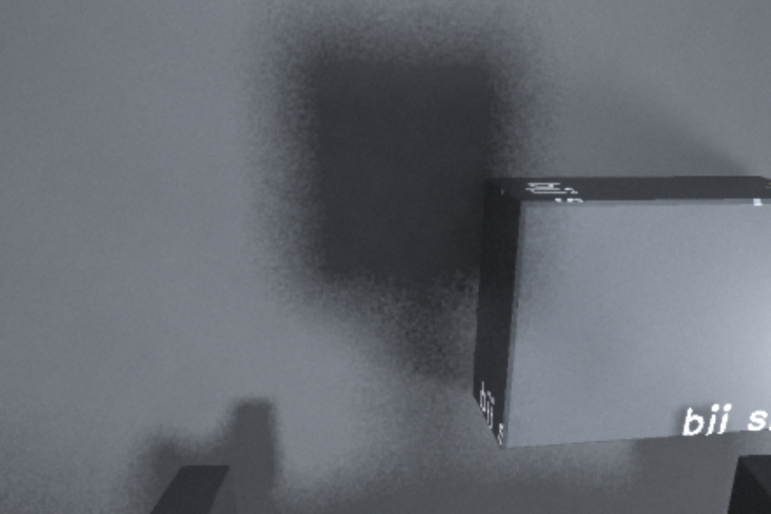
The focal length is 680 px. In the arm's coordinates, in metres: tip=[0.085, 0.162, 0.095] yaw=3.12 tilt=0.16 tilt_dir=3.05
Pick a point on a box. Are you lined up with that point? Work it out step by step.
Box: at (643, 305)
Where the gripper would land: (431, 381)
Gap right in the picture ≈ 0.035 m
Gap up in the picture ≈ 0.025 m
Picture right, in the arm's axes = (cos(yaw), sin(yaw)) = (cos(3.12), sin(3.12)) = (-1.000, 0.022)
Picture up, in the arm's axes = (-sin(yaw), cos(yaw)) = (-0.022, -1.000)
Move = gap right * picture right + gap up * picture up = 0.035 * (-1.000, 0.022) + 0.025 * (-0.022, -1.000) = (-0.036, -0.024) m
Target = tip + move = (0.085, 0.162) + (-0.036, -0.024) = (0.049, 0.138) m
Length of the move = sqrt((-0.036)^2 + (-0.024)^2) = 0.043 m
Lined up (within 0.02 m)? 0.043 >= 0.02, so no
